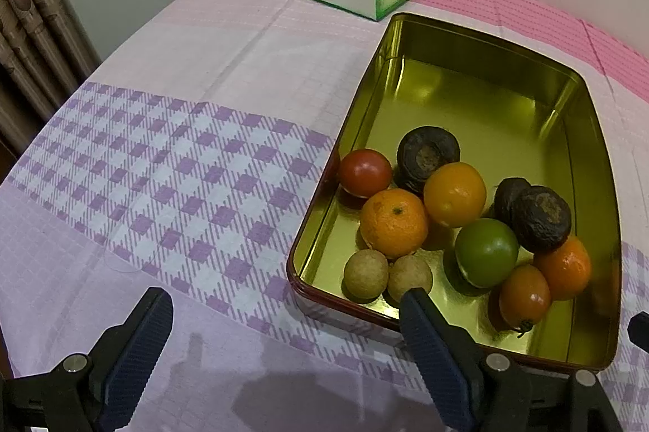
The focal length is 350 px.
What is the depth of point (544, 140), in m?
0.22
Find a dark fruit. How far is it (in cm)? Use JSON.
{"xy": [540, 215], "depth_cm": 13.7}
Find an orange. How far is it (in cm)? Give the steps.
Position in the image: (392, 217)
Edges: (383, 190), (403, 255)
Size in the image = sqrt((403 - 383)**2 + (255 - 190)**2) = 68 px
Physical size ~ 3.6 cm
Distance = focal length * physical size / size in the image = 350 * 3.6 / 68 = 18.5 cm
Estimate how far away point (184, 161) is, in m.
0.24
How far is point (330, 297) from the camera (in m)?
0.13
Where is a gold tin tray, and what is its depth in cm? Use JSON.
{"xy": [522, 114], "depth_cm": 23.4}
